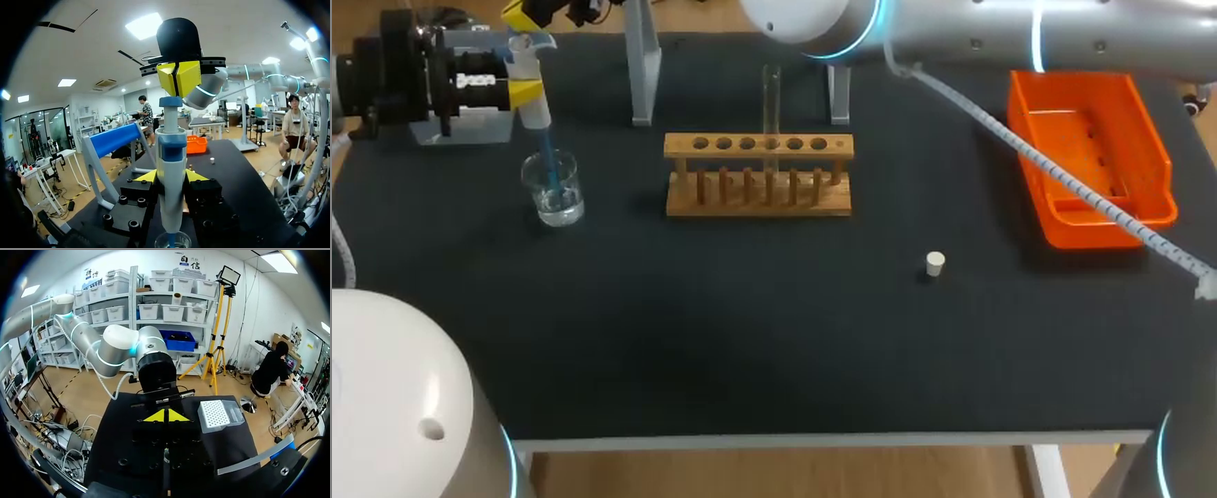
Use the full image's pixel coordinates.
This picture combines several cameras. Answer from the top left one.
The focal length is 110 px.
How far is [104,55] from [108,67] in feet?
2.286

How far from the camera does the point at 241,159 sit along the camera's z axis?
1.640ft

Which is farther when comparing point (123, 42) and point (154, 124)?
point (154, 124)

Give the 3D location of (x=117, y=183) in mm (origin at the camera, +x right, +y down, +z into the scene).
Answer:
(-259, 267, 444)

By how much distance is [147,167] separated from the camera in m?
0.595

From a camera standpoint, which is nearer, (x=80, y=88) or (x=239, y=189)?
(x=239, y=189)

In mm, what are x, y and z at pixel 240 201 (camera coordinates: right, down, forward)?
(230, 236, 244)

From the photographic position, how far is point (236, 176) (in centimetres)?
37.6

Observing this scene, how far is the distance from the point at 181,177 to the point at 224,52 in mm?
3596

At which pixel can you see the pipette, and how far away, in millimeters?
[171, 155], 82 millimeters

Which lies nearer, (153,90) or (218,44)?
(218,44)

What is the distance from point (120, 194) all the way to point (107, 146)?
23.3 centimetres

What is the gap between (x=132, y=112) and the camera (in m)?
5.927

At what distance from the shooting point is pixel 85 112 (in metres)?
3.602

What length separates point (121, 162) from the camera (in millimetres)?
2461

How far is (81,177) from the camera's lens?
5.438 feet

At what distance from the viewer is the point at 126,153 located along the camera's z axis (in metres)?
1.734

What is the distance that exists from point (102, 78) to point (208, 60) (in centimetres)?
408.0
